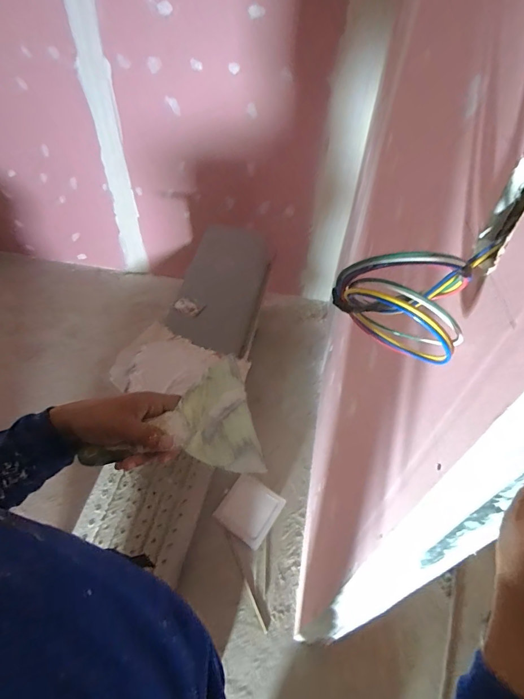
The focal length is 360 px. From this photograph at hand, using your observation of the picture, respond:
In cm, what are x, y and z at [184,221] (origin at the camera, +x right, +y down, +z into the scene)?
(-47.3, -78.8, 223.5)

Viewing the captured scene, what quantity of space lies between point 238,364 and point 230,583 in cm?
81.2

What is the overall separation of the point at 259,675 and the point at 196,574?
1.244ft

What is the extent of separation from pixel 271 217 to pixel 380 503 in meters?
2.002

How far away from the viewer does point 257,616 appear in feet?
4.119

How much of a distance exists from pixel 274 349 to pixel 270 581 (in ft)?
4.185

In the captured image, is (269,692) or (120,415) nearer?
(120,415)

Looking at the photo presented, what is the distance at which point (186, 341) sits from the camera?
1.475 m

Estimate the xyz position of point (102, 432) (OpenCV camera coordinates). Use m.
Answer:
(-0.174, 0.090, 0.397)

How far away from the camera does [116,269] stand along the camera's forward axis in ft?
8.264

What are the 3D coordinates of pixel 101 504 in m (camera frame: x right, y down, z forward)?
(-0.593, 0.573, 1.346)

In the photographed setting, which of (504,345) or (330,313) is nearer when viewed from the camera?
(504,345)

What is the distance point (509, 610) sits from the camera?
9.38 inches

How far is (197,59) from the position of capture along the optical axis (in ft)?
5.523

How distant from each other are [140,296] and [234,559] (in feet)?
5.899

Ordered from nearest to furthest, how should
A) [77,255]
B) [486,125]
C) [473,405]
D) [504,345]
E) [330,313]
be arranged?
[504,345]
[473,405]
[486,125]
[330,313]
[77,255]

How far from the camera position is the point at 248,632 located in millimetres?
1224

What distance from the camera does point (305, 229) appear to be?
7.492 ft

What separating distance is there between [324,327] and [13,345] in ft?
6.056

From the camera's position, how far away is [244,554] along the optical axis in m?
1.409

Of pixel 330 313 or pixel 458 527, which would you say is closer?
pixel 458 527

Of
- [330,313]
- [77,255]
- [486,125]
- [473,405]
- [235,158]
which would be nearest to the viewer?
[473,405]

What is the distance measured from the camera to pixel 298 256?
2392mm
